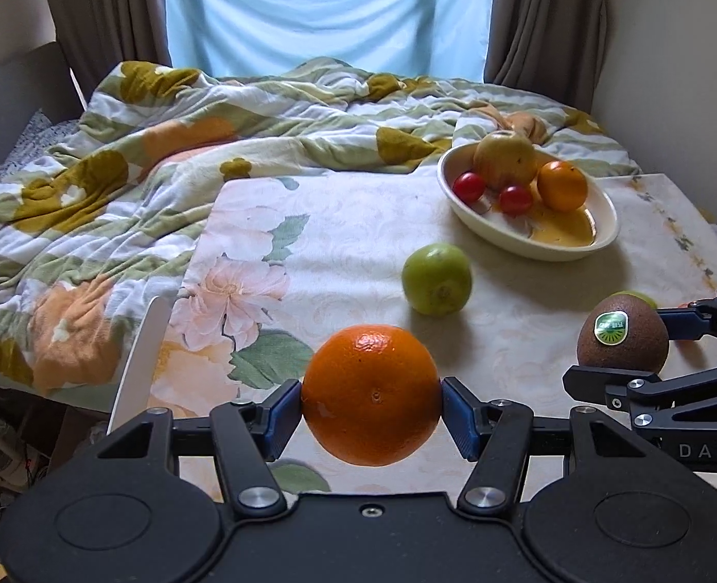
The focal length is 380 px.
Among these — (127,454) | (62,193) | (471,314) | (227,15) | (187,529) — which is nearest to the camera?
(187,529)

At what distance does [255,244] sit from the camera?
1.090ft

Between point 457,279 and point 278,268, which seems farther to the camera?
point 278,268

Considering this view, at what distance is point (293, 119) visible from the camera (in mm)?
858

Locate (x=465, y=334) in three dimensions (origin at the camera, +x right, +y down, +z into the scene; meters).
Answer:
(0.077, 0.031, 0.267)

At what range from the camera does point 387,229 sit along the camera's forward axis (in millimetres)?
345

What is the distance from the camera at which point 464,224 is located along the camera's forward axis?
0.351 meters

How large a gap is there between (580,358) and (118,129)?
1096mm

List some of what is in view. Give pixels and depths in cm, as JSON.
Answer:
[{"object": "rumpled floral blanket", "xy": [165, 156], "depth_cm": 76.7}, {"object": "kiwi", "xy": [622, 336], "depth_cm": 15.2}]

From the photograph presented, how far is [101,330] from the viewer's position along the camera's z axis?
50.4 cm

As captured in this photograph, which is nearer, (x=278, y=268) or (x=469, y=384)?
(x=469, y=384)

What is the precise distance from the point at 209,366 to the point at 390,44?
1482 millimetres

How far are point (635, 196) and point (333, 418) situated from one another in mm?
508

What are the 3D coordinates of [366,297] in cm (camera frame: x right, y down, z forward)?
(0.6, 0.5, 29.1)

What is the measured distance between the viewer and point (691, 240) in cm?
35.2

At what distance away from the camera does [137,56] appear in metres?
1.059

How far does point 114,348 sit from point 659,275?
0.724 m

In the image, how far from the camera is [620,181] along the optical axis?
0.442 metres
